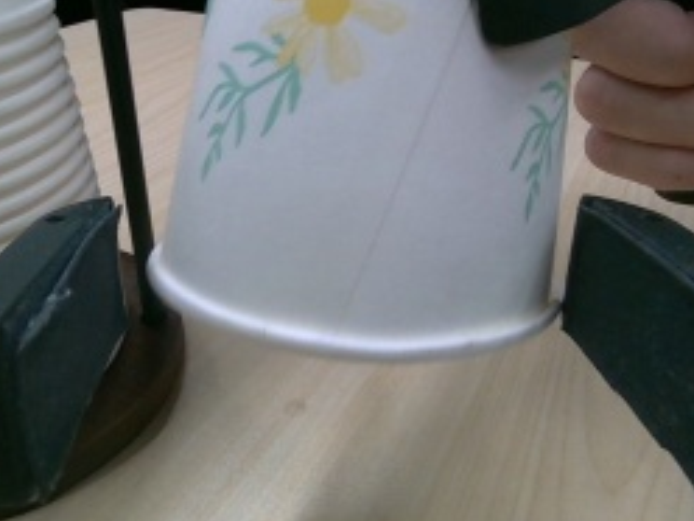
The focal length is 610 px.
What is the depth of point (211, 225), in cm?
9.1
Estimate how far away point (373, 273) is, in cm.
8.4
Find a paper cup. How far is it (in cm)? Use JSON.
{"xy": [359, 245], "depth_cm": 8.3}
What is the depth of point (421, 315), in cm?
8.5
